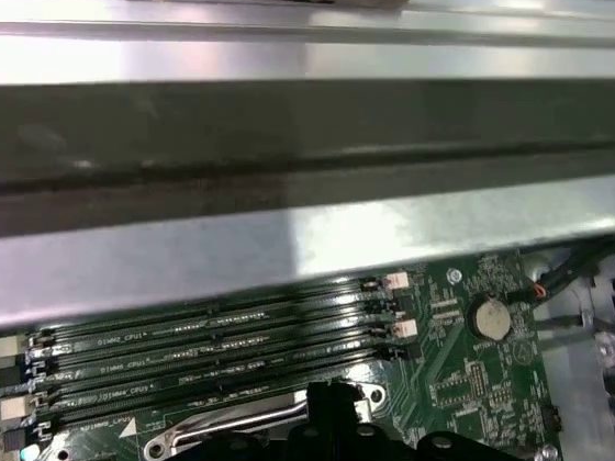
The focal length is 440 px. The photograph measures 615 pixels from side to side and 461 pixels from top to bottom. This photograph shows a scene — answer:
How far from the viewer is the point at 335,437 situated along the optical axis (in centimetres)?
10.6

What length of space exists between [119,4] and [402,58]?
0.512 ft

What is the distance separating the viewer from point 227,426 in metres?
0.171

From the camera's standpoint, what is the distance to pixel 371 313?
19.5 centimetres

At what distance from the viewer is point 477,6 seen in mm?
279

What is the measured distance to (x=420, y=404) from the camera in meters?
0.200

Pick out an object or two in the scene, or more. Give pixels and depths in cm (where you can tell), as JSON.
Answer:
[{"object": "case wall", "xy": [283, 133]}, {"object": "cover", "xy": [239, 423], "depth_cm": 17.3}]

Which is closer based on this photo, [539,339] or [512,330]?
[512,330]

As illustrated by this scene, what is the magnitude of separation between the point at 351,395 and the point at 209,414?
0.066 metres

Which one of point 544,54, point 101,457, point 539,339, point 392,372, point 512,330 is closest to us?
point 101,457

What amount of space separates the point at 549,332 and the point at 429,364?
0.091 m

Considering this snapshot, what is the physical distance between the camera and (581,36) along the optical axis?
0.984 feet

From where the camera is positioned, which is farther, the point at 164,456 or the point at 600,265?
the point at 600,265

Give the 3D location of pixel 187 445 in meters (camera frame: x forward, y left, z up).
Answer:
(0.168, 0.047, -0.084)

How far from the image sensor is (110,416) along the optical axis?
162mm

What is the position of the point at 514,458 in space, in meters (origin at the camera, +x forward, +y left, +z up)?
(0.100, -0.048, -0.053)

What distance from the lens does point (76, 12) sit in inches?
8.15

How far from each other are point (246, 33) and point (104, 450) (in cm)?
20.6
